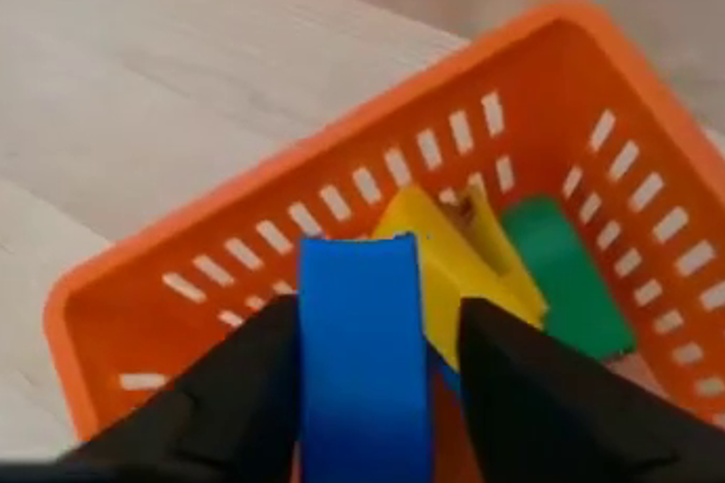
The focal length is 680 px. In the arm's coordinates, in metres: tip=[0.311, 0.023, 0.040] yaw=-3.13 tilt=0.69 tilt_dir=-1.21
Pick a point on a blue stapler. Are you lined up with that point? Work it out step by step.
Blue stapler: pixel (362, 370)
Where the gripper would land if lowered vertically: (387, 329)
Gap right in the image ≈ 0.001 m
Gap up in the image ≈ -0.008 m
Image right, in the arm's axes = (cos(yaw), sin(yaw)) = (cos(-3.13), sin(-3.13)) = (-1.000, -0.012)
Image up, in the arm's axes = (-sin(yaw), cos(yaw)) = (0.012, -1.000)
Move = gap right × image right + gap up × image up = 0.001 × (-1.000, -0.012) + (-0.008) × (0.012, -1.000) = (-0.001, 0.008) m
Target = tip + move = (0.311, 0.023) + (-0.001, 0.008) = (0.310, 0.031) m
Length of the move = √((-0.001)² + 0.008²) = 0.008 m
Lined up (within 0.02 m)? 0.008 < 0.02, so yes
